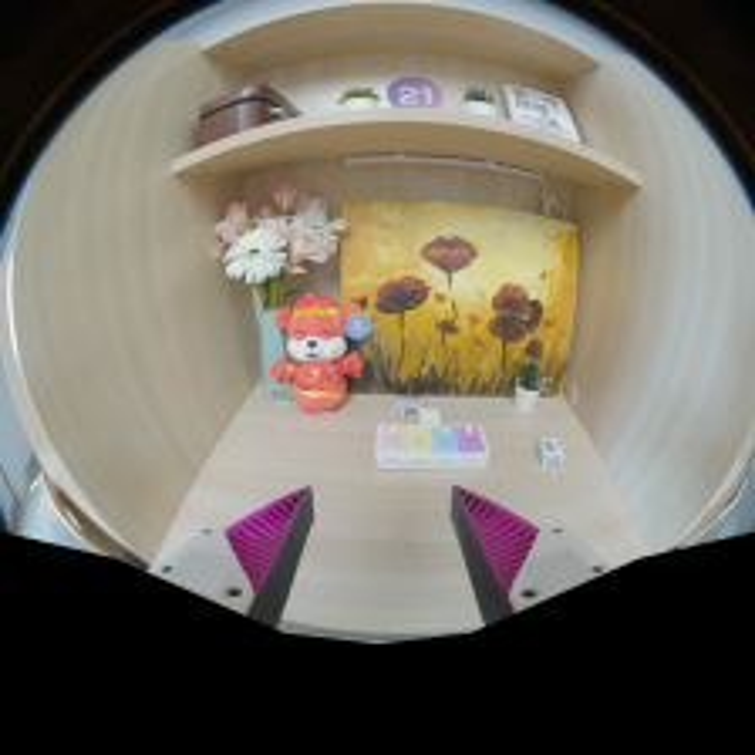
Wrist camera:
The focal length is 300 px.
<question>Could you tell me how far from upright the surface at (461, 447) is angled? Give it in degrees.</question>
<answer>about 85°</answer>
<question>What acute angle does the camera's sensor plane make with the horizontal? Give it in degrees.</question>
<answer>about 58°</answer>
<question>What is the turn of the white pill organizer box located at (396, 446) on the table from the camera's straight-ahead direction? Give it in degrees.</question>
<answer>about 86°</answer>
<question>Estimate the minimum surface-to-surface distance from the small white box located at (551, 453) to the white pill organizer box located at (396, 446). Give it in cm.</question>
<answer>about 10.3 centimeters</answer>
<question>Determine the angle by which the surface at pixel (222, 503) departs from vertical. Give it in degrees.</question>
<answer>about 90°</answer>
